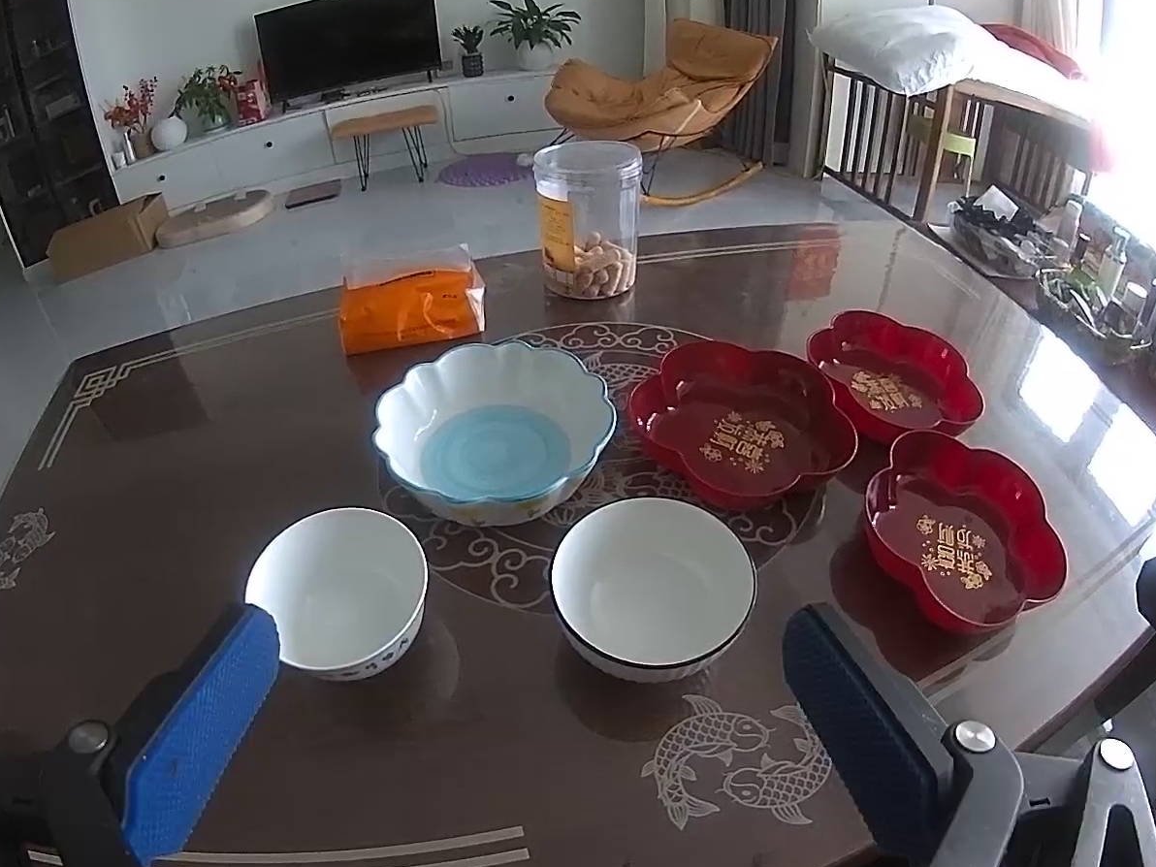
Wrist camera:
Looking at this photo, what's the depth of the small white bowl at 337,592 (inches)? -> 14.0in
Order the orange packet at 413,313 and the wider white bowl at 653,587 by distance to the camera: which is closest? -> the wider white bowl
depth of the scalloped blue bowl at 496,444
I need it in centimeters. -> 46.6cm
